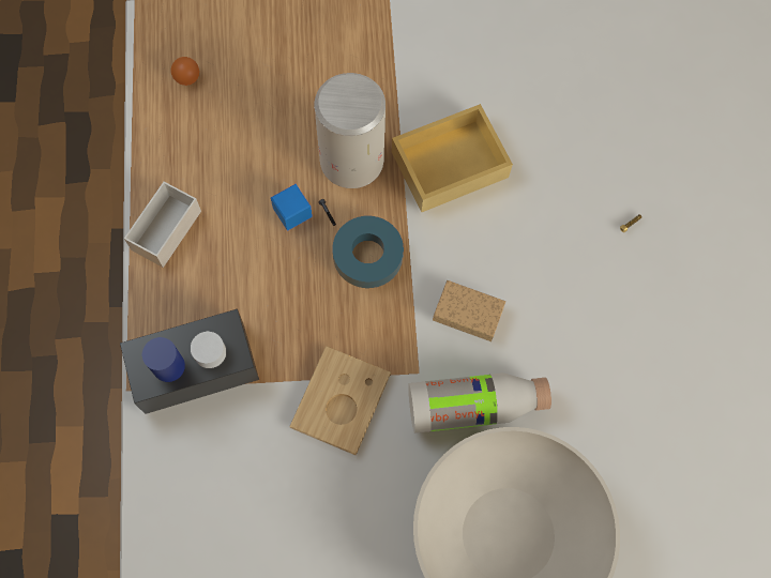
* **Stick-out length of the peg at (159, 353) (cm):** 4
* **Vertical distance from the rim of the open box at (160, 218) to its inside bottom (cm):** 3
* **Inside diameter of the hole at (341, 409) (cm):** 3
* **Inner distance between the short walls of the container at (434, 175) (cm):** 9
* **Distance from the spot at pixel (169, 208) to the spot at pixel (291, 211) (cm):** 13
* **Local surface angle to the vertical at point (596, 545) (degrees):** 39
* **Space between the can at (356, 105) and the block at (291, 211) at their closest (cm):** 3
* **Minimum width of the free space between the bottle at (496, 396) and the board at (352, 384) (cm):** 2
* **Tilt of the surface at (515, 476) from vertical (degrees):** 57
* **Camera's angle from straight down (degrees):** 19
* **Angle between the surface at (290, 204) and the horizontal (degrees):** 0
